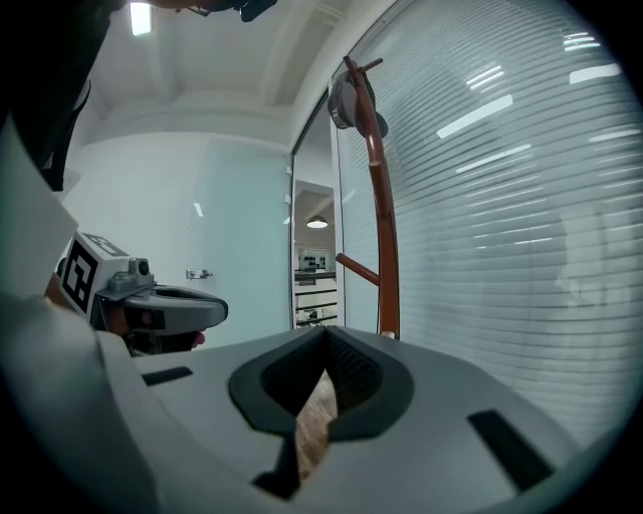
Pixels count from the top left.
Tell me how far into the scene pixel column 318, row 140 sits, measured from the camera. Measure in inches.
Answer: about 56.5 in
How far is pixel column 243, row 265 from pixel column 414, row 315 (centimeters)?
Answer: about 129.5 cm
